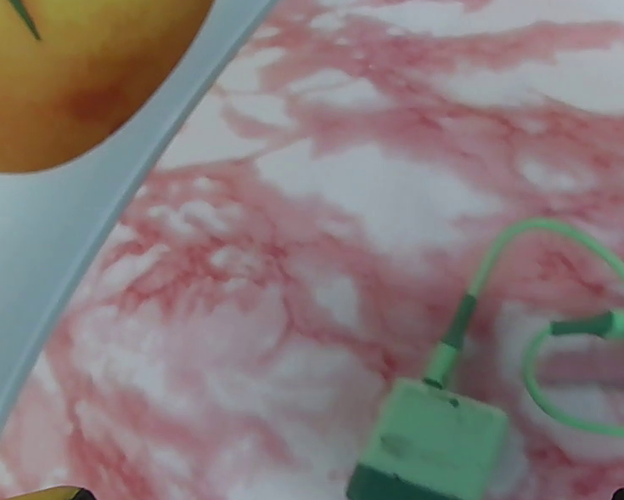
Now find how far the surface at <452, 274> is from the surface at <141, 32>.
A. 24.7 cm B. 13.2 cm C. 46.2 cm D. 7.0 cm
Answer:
A.
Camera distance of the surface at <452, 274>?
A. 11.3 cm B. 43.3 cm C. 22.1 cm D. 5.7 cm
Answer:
C.
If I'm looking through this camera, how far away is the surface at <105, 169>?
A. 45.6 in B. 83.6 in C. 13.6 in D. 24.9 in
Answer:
C.
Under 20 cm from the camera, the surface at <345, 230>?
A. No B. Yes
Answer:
A.
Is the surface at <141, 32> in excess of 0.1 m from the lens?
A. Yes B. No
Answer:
A.
